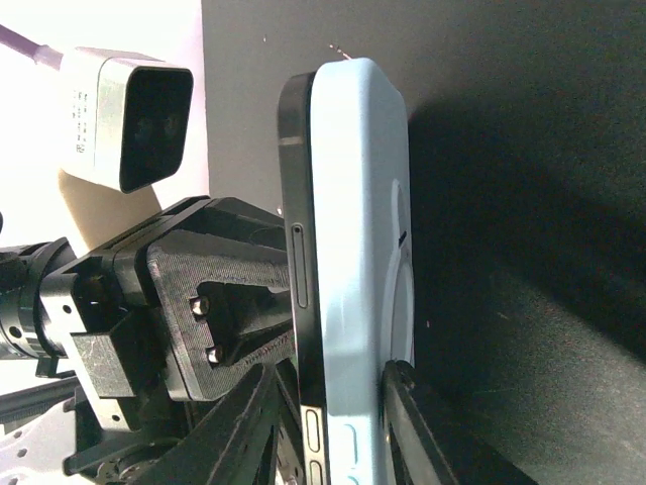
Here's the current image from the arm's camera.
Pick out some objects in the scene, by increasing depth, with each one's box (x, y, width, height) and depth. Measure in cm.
1. white rectangular device: [279, 59, 135, 426]; 8.6 cm
2. white rectangular device: [60, 47, 133, 146]; 12.5 cm

